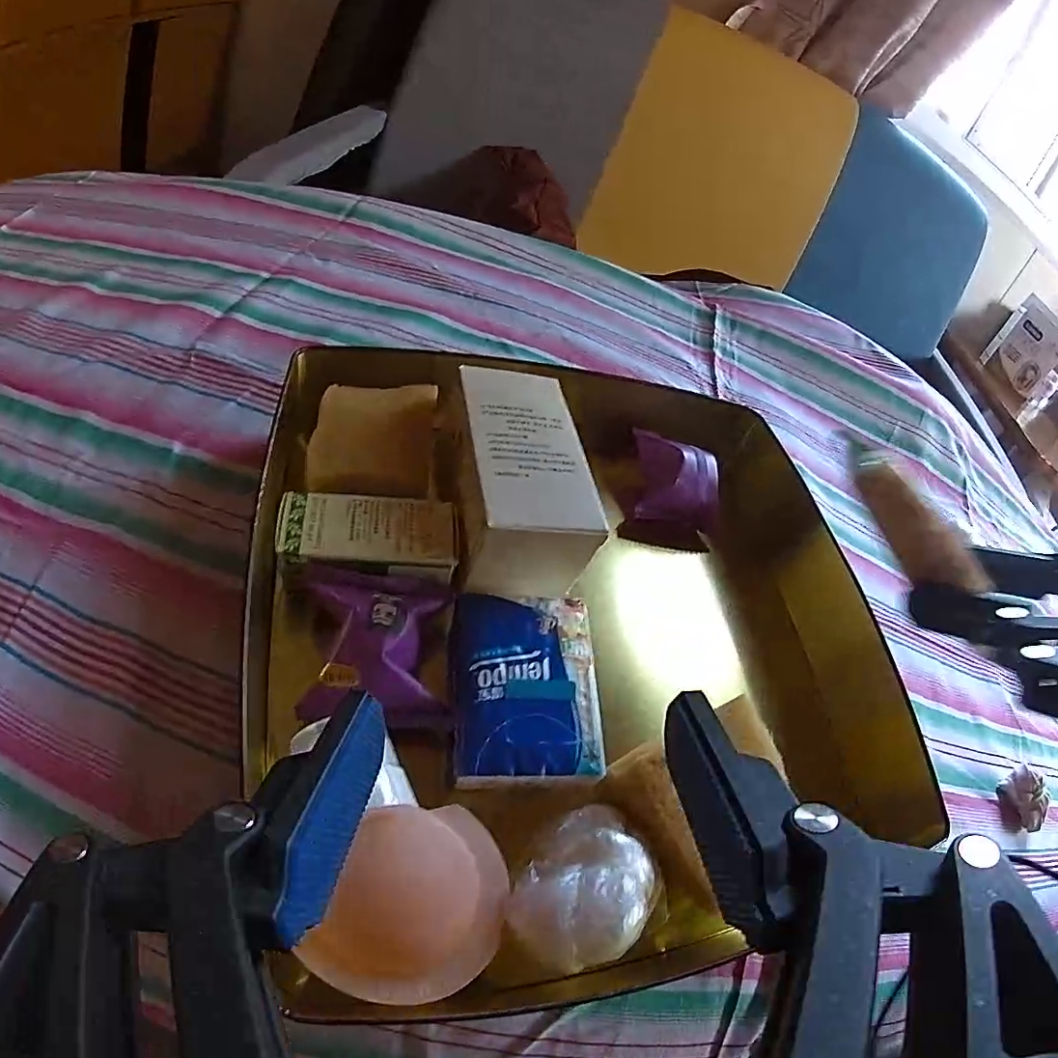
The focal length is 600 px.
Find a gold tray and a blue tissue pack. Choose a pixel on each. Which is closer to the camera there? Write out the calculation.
Gold tray: pixel (765, 616), depth ≈ 31.3 cm
Blue tissue pack: pixel (524, 681), depth ≈ 20.9 cm
Comparison: 20.9 < 31.3
Closer: blue tissue pack
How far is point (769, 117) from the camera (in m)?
0.738
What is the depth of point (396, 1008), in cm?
12.4
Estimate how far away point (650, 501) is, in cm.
30.7
